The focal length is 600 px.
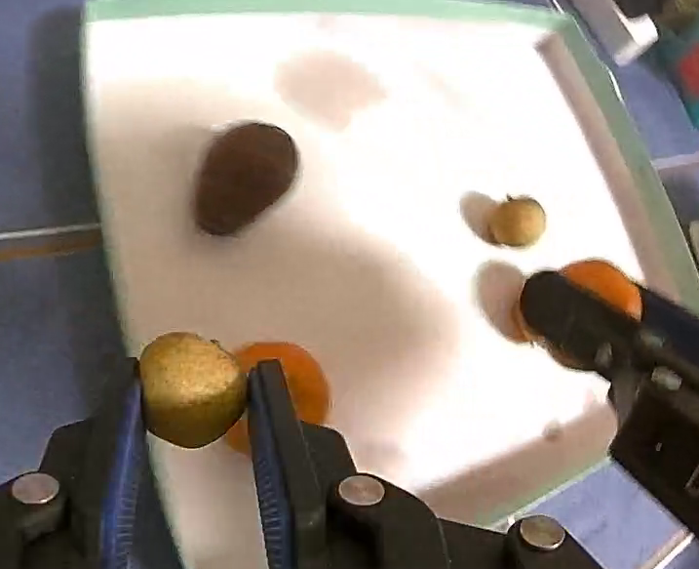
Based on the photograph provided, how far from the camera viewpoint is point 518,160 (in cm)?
30.6

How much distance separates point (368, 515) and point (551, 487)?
169 mm

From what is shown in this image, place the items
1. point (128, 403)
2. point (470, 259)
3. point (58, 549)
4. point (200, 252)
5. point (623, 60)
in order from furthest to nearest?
point (623, 60) → point (470, 259) → point (200, 252) → point (128, 403) → point (58, 549)

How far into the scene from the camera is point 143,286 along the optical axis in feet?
0.667

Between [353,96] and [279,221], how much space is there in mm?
80

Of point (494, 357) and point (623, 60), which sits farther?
point (623, 60)

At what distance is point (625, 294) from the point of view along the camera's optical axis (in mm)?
170

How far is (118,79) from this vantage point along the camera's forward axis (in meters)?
0.224

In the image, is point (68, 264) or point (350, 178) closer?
point (68, 264)

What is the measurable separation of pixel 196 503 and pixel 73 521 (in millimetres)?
124

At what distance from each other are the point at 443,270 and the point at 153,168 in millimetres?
130

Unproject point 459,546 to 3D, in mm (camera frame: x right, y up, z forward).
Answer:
(18, -38, 82)

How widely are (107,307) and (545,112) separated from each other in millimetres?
265

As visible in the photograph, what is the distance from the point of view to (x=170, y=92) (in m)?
0.233

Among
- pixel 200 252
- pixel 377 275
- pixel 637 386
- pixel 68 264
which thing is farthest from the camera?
pixel 377 275

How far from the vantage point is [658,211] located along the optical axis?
1.042 feet

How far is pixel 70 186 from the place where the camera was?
20.5 cm

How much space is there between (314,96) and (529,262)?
0.426 feet

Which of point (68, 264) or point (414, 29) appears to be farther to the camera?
point (414, 29)

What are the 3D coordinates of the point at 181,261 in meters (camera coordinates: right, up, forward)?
(-0.061, 0.008, 0.213)

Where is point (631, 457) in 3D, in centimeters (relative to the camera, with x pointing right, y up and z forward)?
(5.5, -3.3, 10.3)

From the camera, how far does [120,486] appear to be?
7.9 cm

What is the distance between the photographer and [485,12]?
30.7cm
